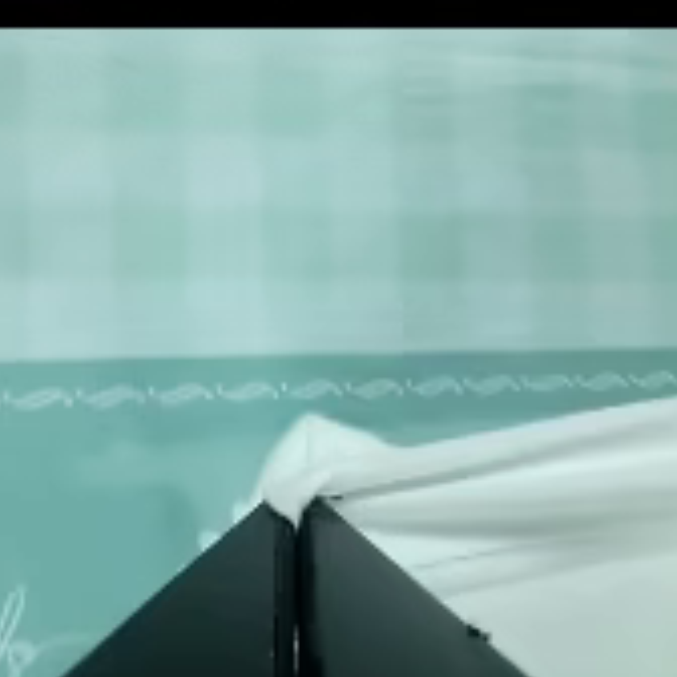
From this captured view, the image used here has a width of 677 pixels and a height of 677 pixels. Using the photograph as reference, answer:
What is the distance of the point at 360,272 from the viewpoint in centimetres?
51.8

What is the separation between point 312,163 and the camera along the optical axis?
52.1 cm

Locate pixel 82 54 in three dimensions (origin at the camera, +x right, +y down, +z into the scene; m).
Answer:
(-0.130, -0.145, 0.497)

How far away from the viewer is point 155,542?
1.523ft

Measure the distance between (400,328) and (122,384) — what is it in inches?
5.88

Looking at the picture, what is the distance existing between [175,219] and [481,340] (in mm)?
176

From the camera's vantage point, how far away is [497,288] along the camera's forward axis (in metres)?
0.538

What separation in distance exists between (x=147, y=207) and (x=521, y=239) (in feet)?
0.679

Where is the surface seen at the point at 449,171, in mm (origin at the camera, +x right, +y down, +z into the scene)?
(61, -92, 542)

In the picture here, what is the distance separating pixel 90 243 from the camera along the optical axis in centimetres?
48.2

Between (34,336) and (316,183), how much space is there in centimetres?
16.7

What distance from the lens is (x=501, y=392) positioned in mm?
529

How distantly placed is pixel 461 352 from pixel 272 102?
0.168 m

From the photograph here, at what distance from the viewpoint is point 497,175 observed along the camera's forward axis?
1.803 ft

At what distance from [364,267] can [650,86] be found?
21.6cm

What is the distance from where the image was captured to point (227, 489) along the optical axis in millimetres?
478

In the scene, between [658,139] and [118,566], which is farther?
[658,139]

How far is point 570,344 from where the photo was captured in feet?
1.789

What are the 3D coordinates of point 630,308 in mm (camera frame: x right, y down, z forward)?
(167, -17, 559)
